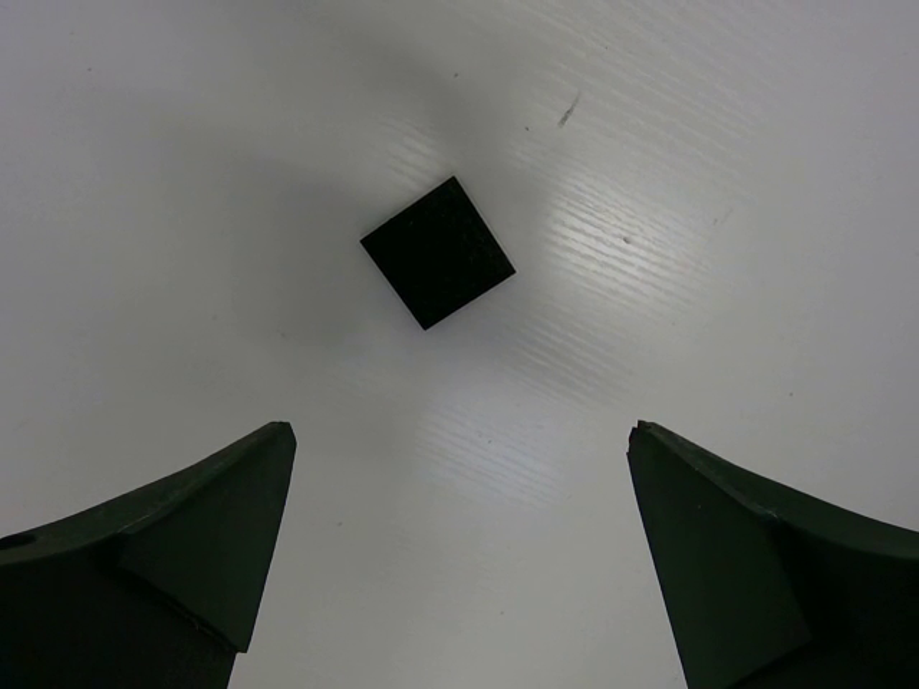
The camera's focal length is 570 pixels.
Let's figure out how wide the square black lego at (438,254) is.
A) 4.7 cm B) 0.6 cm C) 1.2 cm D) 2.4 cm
A

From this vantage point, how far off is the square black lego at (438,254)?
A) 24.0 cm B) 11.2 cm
A

